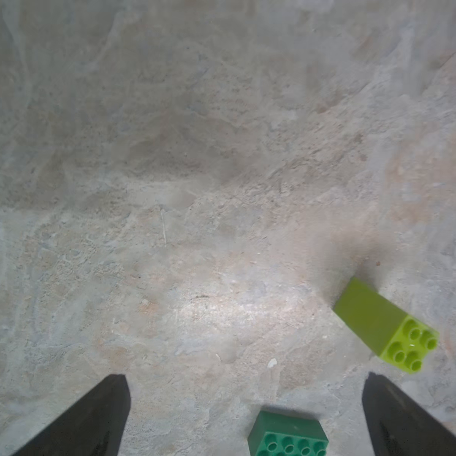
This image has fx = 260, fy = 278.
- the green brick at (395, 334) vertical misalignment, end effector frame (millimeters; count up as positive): -29
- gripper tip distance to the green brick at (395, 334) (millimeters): 106
